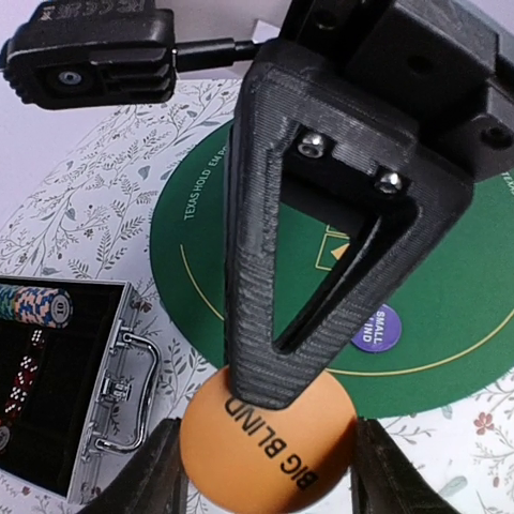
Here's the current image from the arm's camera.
[request] Are my finger tips less than 20 inches off from the chrome handle?
[reply] Yes
[request] To point my fingers straight at the case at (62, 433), up or down in my image?
[reply] Down
[request] Along the approach direction, how far must the gripper still advance to reach the case? Round it.
[reply] 4 inches
[request] State whether the case appears left or right of the gripper.
[reply] Left
[request] what is distance of the orange disc to the camera
Round it.
[reply] 3 inches
